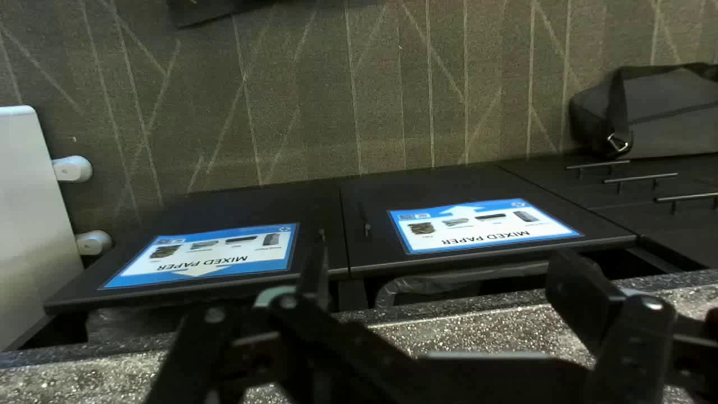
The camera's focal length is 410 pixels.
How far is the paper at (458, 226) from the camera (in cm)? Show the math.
Physical size ≈ 27.4 cm
Edges: (398, 232), (551, 217)
Size in pixels = √((551 − 398)² + (232 − 217)²) = 154 px
Depth = focal length × physical size ÷ size in pixels = 410 × 27.4 ÷ 154 = 72.9 cm
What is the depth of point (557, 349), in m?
0.473
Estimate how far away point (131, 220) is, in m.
1.251
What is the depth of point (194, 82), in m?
1.147
